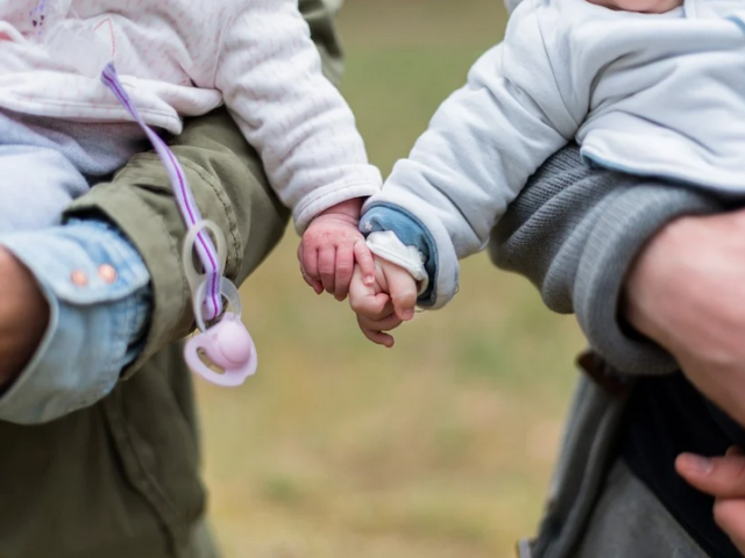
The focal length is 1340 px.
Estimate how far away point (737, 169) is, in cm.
80.8
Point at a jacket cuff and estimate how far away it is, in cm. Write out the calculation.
Position in the image: (157, 240)
Opposite edges: (141, 156), (176, 340)
Apparent size = √((176 − 141)² + (340 − 156)²) = 187 px
True size ≈ 11.1 cm
Distance from the camera = focal length × true size / apparent size = 1340 × 11.1 / 187 = 79.5 cm
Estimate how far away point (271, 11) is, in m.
0.958
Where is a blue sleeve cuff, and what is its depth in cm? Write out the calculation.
Position in the image: (408, 237)
Opposite edges: (377, 204), (435, 299)
Apparent size = √((435 − 377)² + (299 − 204)²) = 111 px
True size ≈ 7.4 cm
Distance from the camera = focal length × true size / apparent size = 1340 × 7.4 / 111 = 89.3 cm
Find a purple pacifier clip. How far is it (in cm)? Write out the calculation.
Position in the image: (208, 284)
Opposite edges: (111, 63), (239, 384)
Apparent size = √((239 − 111)² + (384 − 63)²) = 346 px
True size ≈ 21.3 cm
Distance from the camera = focal length × true size / apparent size = 1340 × 21.3 / 346 = 82.5 cm
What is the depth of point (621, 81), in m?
0.849
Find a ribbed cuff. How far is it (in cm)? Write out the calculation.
Position in the image: (616, 266)
Opposite edges: (607, 359), (648, 187)
Apparent size = √((648 − 607)² + (359 − 187)²) = 177 px
True size ≈ 10.4 cm
Distance from the camera = focal length × true size / apparent size = 1340 × 10.4 / 177 = 78.7 cm
